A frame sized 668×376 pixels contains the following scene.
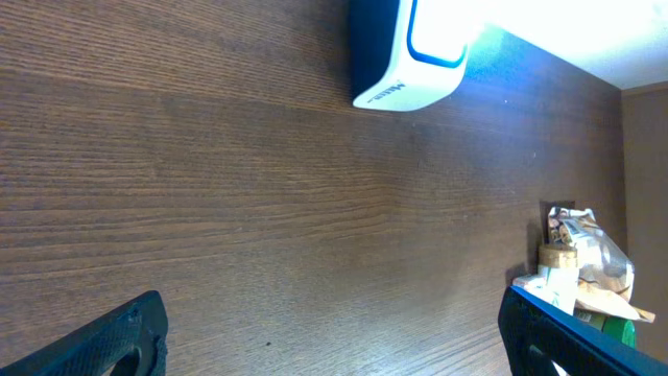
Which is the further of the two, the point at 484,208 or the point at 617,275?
the point at 617,275

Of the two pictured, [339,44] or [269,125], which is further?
[339,44]

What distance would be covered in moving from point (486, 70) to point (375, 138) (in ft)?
0.752

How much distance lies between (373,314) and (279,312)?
96 mm

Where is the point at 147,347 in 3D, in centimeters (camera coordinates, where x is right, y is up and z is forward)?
(-4.8, -4.1, 8.6)

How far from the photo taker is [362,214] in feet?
0.989

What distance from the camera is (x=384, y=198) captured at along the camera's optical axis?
1.044 ft

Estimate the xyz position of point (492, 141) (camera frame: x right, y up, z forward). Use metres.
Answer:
(0.204, 0.061, 0.439)

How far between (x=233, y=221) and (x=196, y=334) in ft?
0.245

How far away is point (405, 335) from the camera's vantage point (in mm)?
330

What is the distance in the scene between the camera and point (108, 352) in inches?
2.81

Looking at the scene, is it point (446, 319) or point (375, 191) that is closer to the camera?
point (375, 191)

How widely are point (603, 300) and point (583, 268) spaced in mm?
47

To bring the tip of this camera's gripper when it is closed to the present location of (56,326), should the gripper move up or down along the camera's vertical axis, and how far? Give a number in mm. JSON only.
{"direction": "down", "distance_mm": 38}

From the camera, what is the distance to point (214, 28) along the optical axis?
22.8 cm

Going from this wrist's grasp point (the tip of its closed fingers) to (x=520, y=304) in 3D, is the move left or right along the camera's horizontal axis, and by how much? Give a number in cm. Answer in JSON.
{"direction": "right", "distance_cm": 4.8}

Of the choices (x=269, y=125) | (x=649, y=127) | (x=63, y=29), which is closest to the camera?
(x=63, y=29)

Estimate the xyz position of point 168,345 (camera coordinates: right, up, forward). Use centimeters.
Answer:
(-10.2, -9.6, 20.5)

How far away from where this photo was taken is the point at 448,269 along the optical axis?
1.225 feet

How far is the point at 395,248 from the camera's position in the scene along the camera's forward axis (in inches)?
12.79

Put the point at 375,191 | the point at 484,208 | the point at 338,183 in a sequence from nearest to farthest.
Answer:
the point at 338,183 → the point at 375,191 → the point at 484,208

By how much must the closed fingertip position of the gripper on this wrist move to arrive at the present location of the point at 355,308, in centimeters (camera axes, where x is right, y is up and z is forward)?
(1.8, -7.0, 19.8)

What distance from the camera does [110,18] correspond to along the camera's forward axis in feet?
0.631

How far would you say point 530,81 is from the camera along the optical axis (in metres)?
0.515

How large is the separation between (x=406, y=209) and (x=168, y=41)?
243 millimetres

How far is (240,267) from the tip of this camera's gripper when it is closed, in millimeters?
154

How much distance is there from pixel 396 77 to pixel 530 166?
13.93 inches
